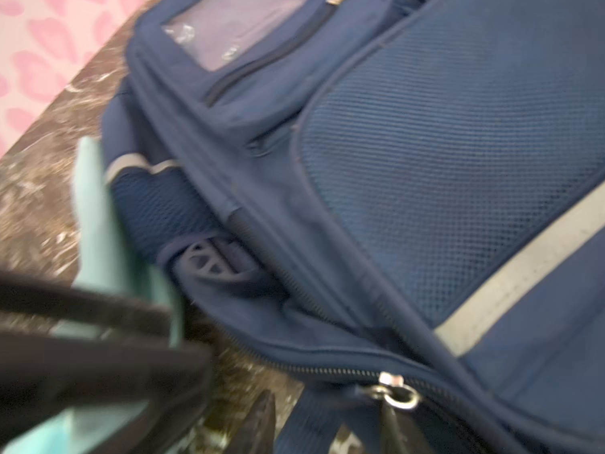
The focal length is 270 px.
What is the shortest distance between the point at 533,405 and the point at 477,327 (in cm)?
2.2

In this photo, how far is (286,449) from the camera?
0.132 meters

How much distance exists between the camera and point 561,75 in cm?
9.8

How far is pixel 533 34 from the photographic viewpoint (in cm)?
10.9

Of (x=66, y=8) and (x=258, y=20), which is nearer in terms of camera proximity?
(x=258, y=20)

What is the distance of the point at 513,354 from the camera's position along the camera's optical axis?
0.072 m

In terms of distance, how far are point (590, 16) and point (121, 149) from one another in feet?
0.781

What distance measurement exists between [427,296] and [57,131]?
463 millimetres

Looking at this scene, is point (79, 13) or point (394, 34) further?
point (79, 13)

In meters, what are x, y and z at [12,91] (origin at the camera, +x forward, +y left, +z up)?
(0.429, 0.415, 0.181)

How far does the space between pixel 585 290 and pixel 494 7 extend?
0.393 ft

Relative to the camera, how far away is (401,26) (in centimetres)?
12.4

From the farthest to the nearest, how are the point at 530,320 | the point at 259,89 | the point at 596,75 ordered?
the point at 259,89 > the point at 596,75 > the point at 530,320

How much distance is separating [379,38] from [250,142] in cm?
7.5

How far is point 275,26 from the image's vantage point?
16.4 centimetres

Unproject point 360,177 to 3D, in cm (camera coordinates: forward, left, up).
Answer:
(10.2, -2.2, 1.8)

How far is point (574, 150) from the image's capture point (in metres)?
0.086

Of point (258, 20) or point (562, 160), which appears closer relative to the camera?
point (562, 160)

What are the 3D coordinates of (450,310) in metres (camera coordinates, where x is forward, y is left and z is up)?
(0.081, -0.047, -0.025)

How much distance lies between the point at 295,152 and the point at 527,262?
0.088 meters

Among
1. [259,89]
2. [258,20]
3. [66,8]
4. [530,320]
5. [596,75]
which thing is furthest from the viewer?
[66,8]

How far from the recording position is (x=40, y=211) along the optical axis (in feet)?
0.971

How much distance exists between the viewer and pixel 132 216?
0.148 meters
